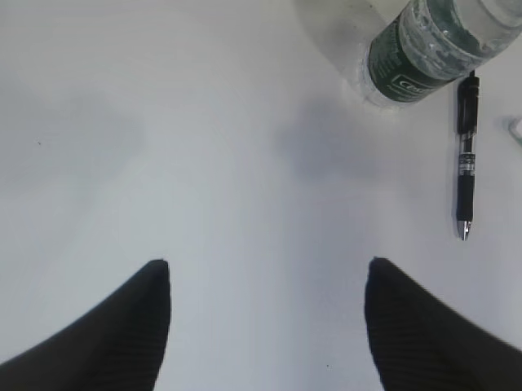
### With x increasing rightward, is the step dx from the pen located at (468, 89) to the image centre positive?
no

### As the wrist camera sees it, which direction, right or left, brings the gripper toward contact with the bottle located at (439, 40)?
right

### If the two were slid sideways, each keeping its distance from the camera, until they overlapped in the picture, which of the pen located at (468, 89) or the bottle located at (439, 40) would be on top?
the bottle

### A laser rangefinder at the camera fires one pulse that strikes both the pen located at (468, 89) and the bottle located at (439, 40). Does the reflection off the pen located at (468, 89) come back later?
yes

